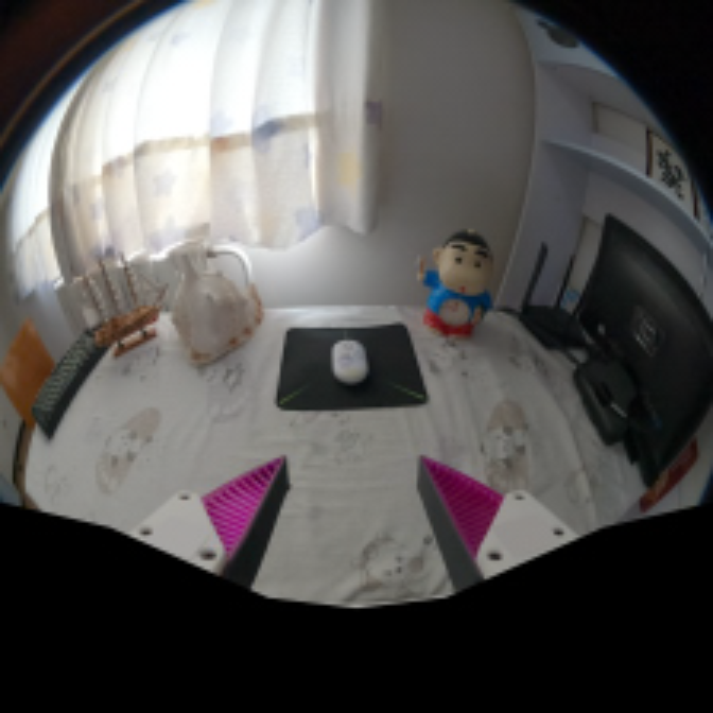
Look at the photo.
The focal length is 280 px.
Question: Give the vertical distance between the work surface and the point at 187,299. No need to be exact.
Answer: 114mm

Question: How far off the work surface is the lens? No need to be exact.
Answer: 362mm

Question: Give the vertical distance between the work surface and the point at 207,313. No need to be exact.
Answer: 98mm

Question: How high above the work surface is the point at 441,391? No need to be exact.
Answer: 0mm

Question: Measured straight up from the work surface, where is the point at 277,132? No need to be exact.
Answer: 397mm

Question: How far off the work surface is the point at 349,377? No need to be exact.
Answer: 21mm

